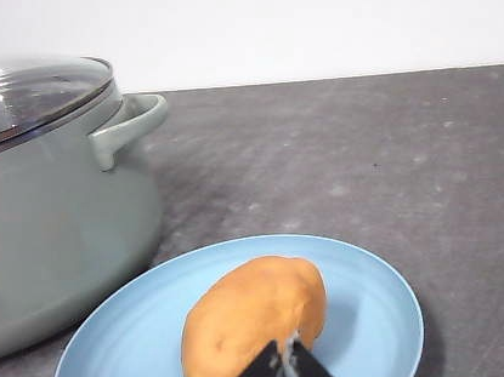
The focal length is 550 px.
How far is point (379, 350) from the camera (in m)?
0.30
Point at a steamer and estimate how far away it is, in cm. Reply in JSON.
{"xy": [21, 239], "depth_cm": 31.1}
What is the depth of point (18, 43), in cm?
90.7
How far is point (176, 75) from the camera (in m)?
0.86
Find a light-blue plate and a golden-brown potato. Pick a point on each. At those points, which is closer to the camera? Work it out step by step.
Light-blue plate: at (372, 312), depth ≈ 32.4 cm
Golden-brown potato: at (252, 325), depth ≈ 26.3 cm
Compare the depths: 26.3 < 32.4
Closer: golden-brown potato
